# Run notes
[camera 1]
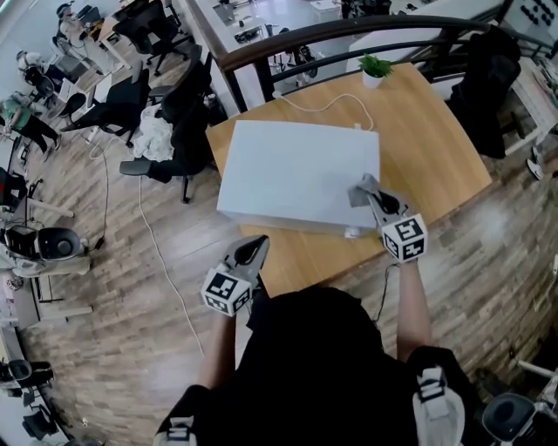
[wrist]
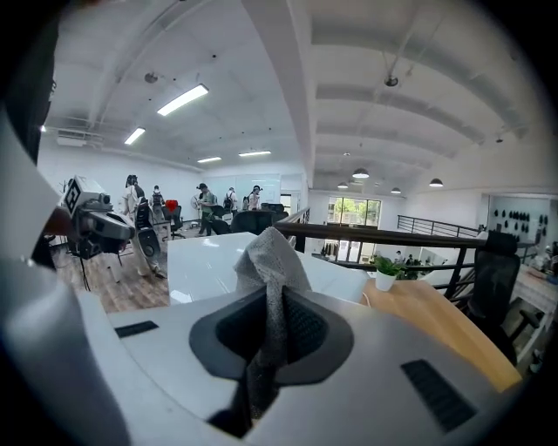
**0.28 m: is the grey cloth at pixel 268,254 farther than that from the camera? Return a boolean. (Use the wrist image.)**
False

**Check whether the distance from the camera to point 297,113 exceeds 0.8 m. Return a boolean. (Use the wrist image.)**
True

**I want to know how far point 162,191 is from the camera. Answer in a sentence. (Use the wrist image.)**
Looking through the camera, point 162,191 is about 4.24 m away.

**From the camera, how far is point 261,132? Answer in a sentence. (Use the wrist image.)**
The camera is separated from point 261,132 by 4.07 m.

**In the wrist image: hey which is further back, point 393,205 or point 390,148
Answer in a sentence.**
Out of point 393,205 and point 390,148, the one further from the camera is point 393,205.

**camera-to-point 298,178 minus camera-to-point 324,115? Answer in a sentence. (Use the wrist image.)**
Measured from the camera, point 298,178 sits behind point 324,115 by 2.41 m.

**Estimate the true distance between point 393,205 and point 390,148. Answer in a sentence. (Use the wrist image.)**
The estimated distance from point 390,148 to point 393,205 is 2.80 m.

